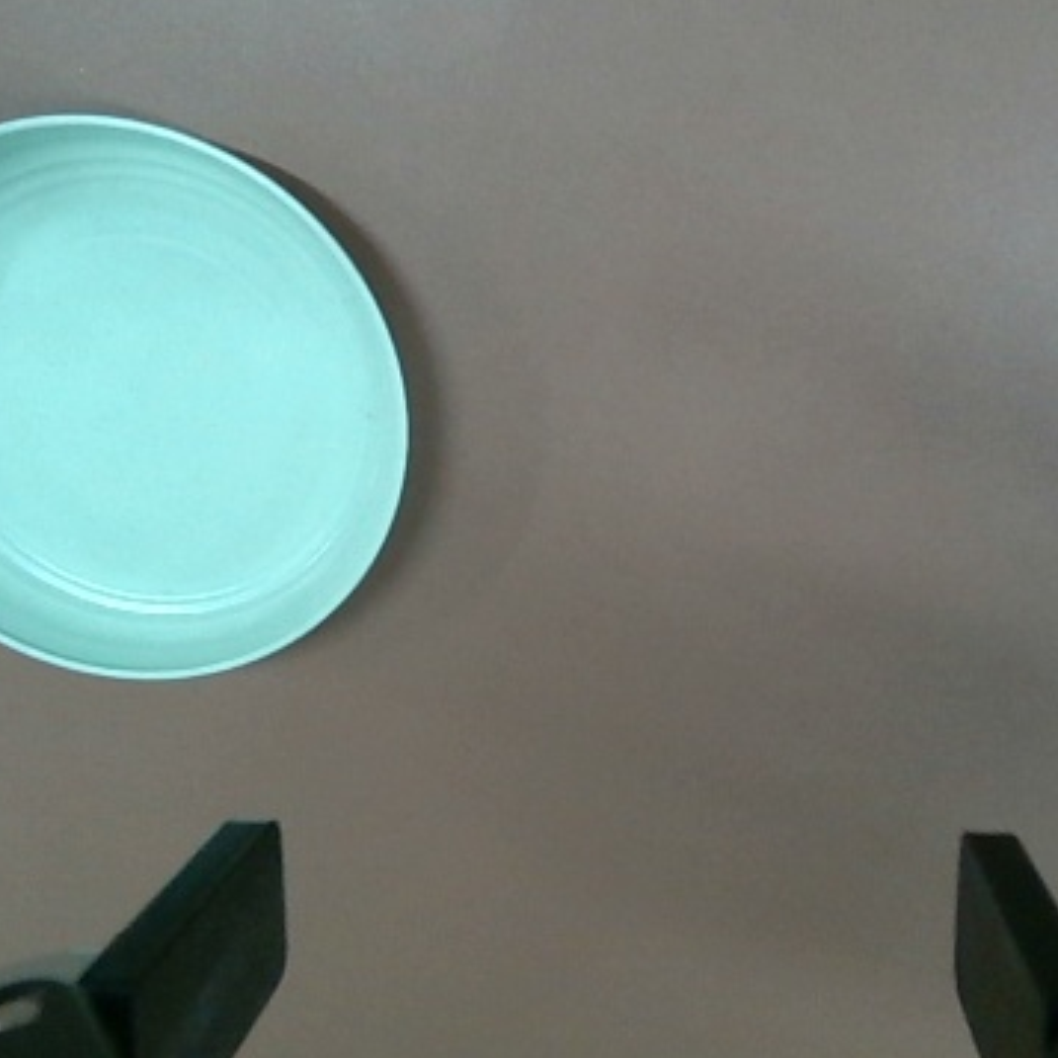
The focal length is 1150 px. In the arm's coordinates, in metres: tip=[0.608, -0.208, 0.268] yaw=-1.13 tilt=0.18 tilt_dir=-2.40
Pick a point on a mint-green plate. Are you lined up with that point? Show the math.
Mint-green plate: pixel (114, 410)
Where the gripper would land: (625, 440)
Offset right in the picture ≈ -0.184 m
Offset up in the picture ≈ 0.018 m
Picture right, in the arm's axes = (cos(yaw), sin(yaw)) = (cos(-1.13), sin(-1.13)) = (0.427, -0.904)
Picture up, in the arm's axes = (-sin(yaw), cos(yaw)) = (0.904, 0.427)
Move = offset right × picture right + offset up × picture up = -0.184 × (0.427, -0.904) + 0.018 × (0.904, 0.427) = (-0.062, 0.174) m
Target = tip + move = (0.608, -0.208) + (-0.062, 0.174) = (0.546, -0.034) m
Length of the move = √((-0.062)² + 0.174²) = 0.185 m
Lined up (within 0.02 m)? 0.185 ≥ 0.02, so no
